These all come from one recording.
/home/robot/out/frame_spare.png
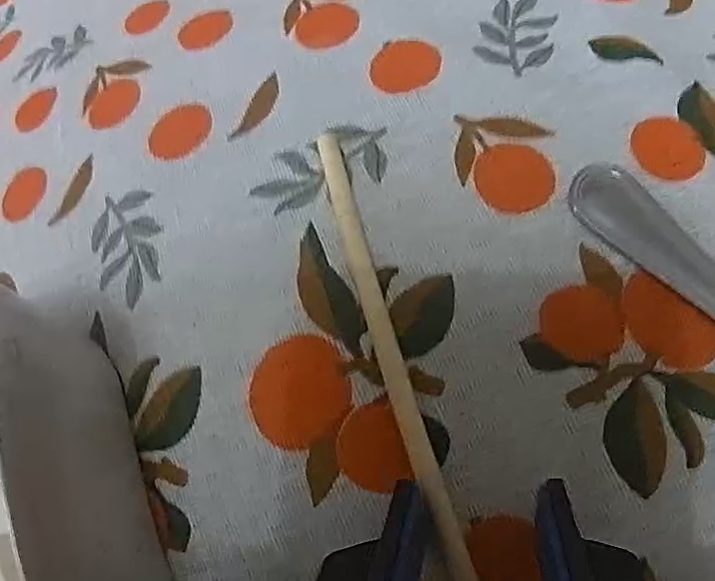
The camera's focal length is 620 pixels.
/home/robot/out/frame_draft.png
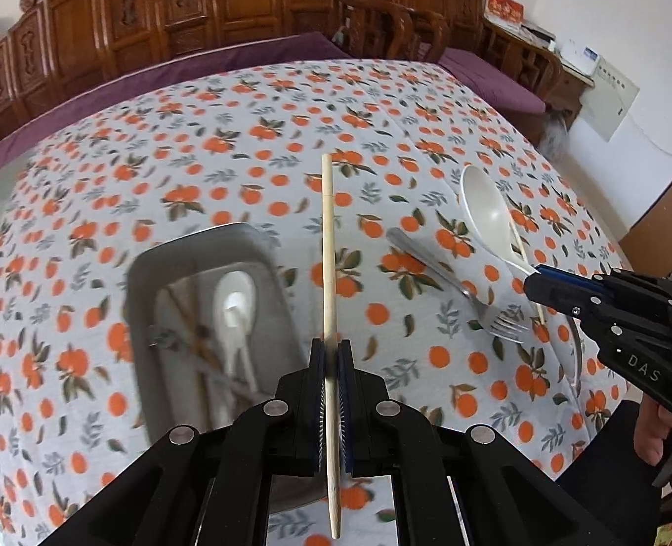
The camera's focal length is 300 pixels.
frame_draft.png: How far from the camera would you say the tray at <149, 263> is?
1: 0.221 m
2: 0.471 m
1
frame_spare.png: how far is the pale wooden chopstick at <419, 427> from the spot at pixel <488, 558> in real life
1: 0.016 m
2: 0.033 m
2
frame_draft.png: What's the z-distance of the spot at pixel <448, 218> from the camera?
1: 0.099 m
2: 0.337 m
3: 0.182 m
2
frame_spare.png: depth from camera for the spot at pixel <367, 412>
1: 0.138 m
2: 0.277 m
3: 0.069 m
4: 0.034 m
1
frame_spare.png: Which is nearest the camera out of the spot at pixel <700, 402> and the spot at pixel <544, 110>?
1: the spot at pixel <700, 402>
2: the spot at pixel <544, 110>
1
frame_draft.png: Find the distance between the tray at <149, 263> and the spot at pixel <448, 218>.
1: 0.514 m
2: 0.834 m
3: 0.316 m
3
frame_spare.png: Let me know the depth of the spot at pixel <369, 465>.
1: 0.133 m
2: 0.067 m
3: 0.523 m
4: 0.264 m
1
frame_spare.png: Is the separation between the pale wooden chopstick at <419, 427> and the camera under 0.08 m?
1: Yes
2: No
2
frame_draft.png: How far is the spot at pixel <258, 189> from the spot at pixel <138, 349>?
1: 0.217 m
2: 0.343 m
1
